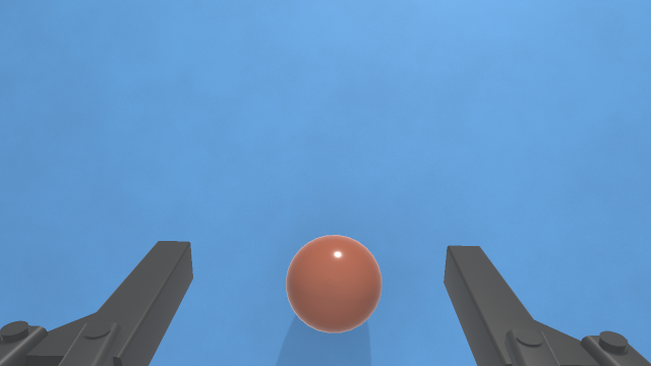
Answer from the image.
Q1. ok so point (466,362) and point (310,52), which one is further away from the camera in this shot
A1. point (310,52)

Q2. Point (537,307): more than 20 in from the lens or not?
A2. No

Q3. depth from camera for point (427,98)
[inches] Just the number.
A3. 10.6

